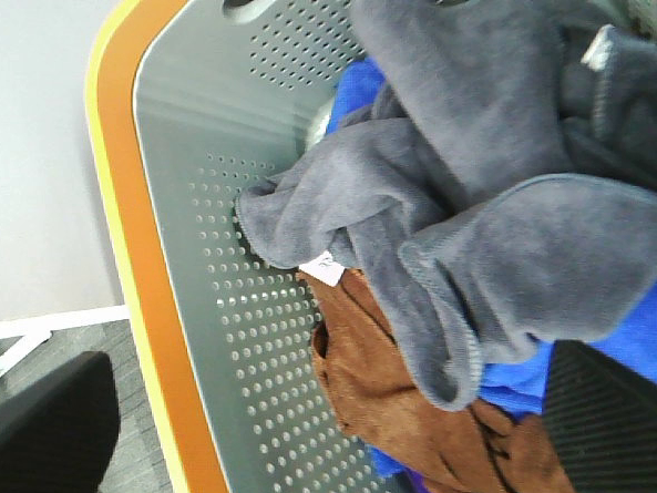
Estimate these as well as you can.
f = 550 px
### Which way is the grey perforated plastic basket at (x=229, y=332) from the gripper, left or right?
Going by the photo, left.

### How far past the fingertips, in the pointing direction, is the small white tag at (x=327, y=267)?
The small white tag at (x=327, y=267) is 208 mm ahead.

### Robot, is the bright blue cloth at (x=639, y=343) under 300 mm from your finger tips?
yes

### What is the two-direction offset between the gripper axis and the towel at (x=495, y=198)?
Just 79 mm right and 2 mm up.

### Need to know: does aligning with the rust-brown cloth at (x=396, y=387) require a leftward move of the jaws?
no

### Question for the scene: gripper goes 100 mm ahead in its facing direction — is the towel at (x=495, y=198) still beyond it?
yes

